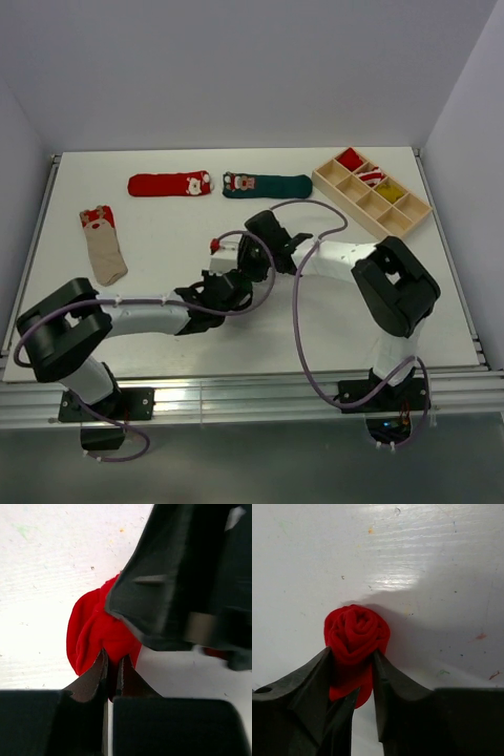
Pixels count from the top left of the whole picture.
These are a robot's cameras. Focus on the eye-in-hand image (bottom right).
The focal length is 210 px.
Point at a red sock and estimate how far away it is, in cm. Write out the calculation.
Position in the image: (356, 628)
Endpoints: (335, 700), (364, 607)
Span in pixels = sqrt((364 - 335)**2 + (700 - 607)**2) = 97 px
Real span ~ 7.2 cm
Depth = focal length * real span / span in pixels = 210 * 7.2 / 97 = 15.6 cm
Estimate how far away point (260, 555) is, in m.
0.22
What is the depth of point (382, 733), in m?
0.09
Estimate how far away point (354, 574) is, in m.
0.16
